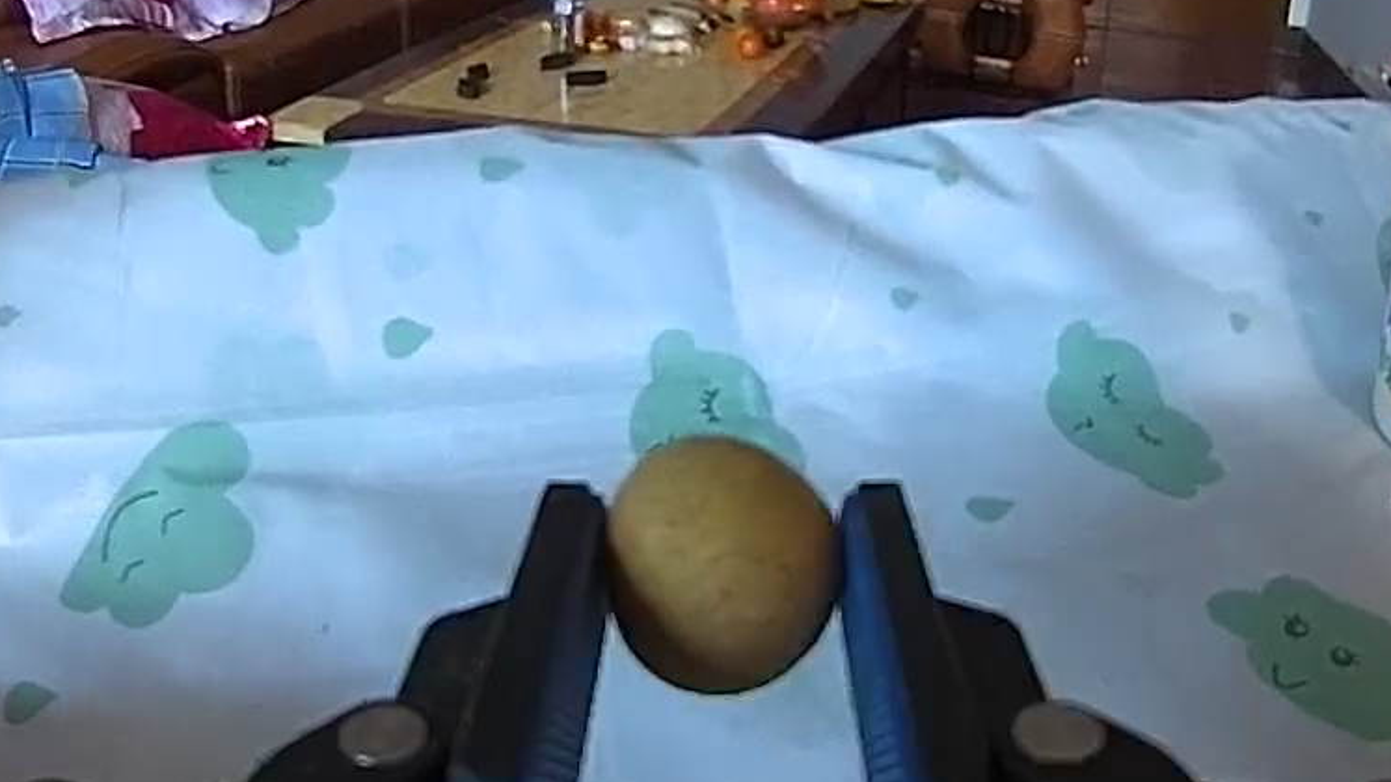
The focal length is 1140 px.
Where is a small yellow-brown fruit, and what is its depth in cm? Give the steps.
Pixel: (717, 535)
Edges: (714, 437), (736, 691)
Size in pixels = √((736 - 714)² + (691 - 437)²) = 255 px
Physical size ≈ 2.6 cm
Distance = focal length × physical size / size in pixels = 1140 × 2.6 / 255 = 11.6 cm
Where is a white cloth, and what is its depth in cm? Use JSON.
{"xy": [118, 475], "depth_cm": 26.2}
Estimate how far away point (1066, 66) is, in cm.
314.4
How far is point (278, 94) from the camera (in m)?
2.22
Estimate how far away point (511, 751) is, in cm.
7.7
